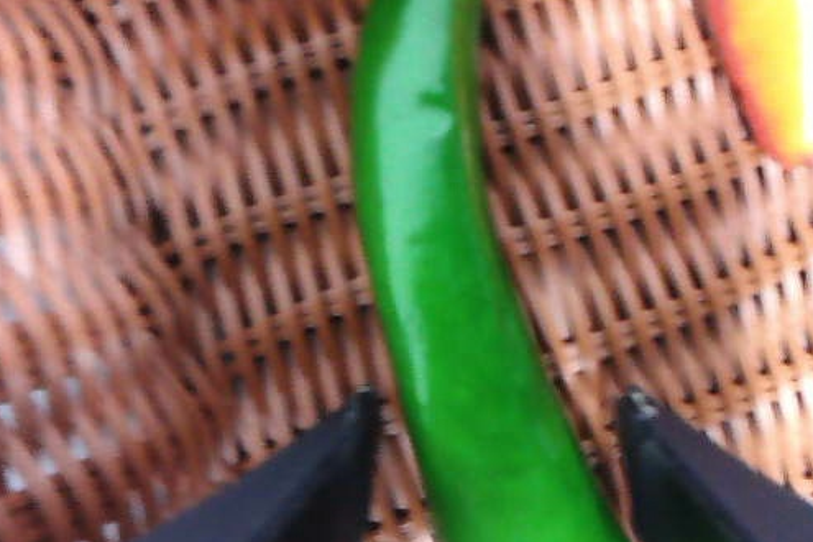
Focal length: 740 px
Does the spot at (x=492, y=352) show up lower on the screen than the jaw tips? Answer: No.
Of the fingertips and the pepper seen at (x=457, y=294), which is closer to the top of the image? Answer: The pepper seen at (x=457, y=294).
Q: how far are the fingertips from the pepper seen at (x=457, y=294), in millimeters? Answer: 27mm.
